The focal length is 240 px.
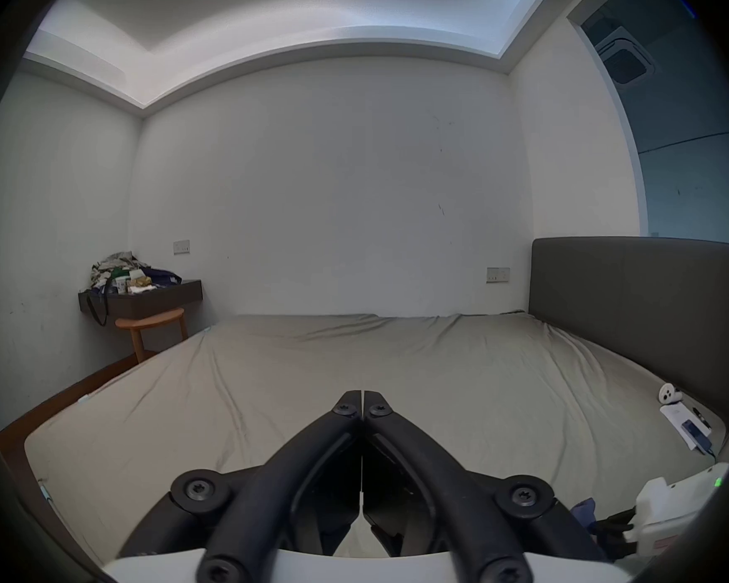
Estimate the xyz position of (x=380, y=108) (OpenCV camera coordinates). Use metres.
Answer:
(0.104, -1.172, 1.224)

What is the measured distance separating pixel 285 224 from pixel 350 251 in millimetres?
441

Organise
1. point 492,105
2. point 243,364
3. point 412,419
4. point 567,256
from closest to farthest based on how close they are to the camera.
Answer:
point 412,419 → point 243,364 → point 567,256 → point 492,105

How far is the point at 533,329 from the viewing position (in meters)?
1.051

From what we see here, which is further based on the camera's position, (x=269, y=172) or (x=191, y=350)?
(x=269, y=172)

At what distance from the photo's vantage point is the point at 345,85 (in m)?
1.196

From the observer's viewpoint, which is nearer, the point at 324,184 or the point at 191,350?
the point at 191,350

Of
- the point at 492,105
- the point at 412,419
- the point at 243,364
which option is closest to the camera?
the point at 412,419

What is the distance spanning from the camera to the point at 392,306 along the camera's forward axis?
56.27 inches

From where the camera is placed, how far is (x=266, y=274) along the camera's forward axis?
141.9 cm

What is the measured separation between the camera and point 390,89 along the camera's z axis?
47.02 inches

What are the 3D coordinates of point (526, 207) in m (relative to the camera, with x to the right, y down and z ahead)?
(1.087, -0.559, 1.288)

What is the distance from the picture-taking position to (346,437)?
0.076 meters

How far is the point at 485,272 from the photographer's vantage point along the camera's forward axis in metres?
1.374

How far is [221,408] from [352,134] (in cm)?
152.2

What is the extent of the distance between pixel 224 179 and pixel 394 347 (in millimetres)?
1508

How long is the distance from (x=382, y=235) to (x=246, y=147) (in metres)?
1.108

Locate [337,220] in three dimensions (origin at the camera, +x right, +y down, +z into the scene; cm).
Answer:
(-16.1, -41.8, 135.4)

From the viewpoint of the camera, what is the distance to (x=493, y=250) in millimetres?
1349

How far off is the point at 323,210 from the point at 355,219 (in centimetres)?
20.3

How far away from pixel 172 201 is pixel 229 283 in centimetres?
85.8

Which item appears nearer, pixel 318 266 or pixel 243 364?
pixel 243 364

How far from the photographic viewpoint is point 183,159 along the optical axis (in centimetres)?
129.4
